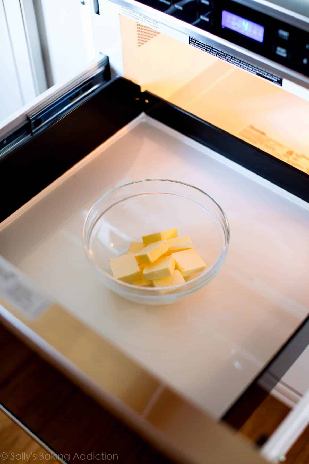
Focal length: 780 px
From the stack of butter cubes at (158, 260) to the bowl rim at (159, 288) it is 1.8 inches.
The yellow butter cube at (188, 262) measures 1.4 inches across.
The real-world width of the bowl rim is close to 6.6 inches.
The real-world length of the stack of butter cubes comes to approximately 4.1 inches.
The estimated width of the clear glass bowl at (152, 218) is 7.4 inches.
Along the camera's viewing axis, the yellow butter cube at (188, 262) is 36.5 inches out.
